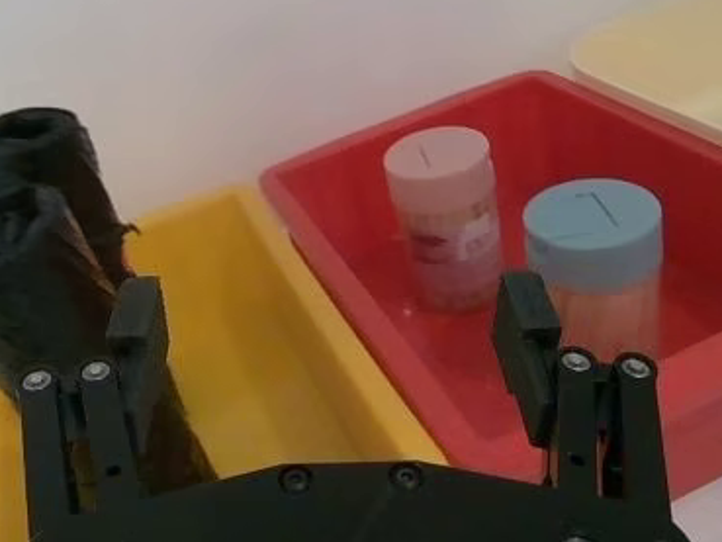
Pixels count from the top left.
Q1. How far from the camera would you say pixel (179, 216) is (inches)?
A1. 17.2 in.

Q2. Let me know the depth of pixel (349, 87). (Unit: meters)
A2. 0.492 m.

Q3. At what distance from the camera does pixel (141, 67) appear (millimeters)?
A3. 436 mm.

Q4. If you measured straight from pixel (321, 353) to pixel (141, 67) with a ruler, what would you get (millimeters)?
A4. 214 mm.

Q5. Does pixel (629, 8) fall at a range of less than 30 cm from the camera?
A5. No.

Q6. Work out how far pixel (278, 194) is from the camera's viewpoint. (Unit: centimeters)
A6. 42.7 cm.

